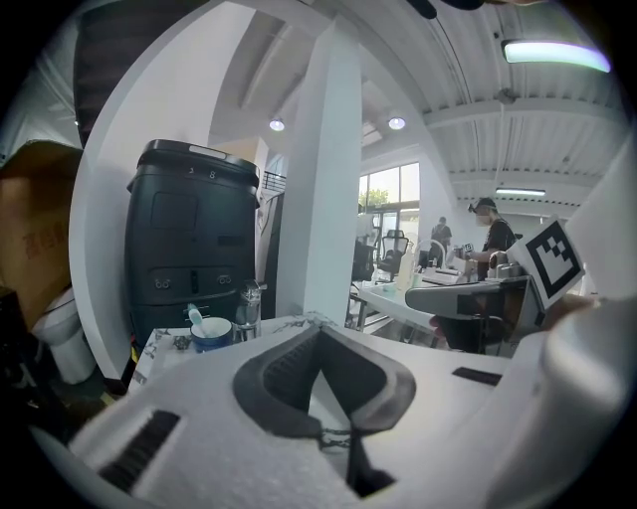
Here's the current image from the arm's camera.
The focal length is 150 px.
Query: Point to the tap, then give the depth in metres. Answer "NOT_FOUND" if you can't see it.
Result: <247, 306>, 0.27 m
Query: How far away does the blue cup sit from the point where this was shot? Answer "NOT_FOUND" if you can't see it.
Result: 0.21 m
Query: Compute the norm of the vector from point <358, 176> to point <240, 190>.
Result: 0.49 m
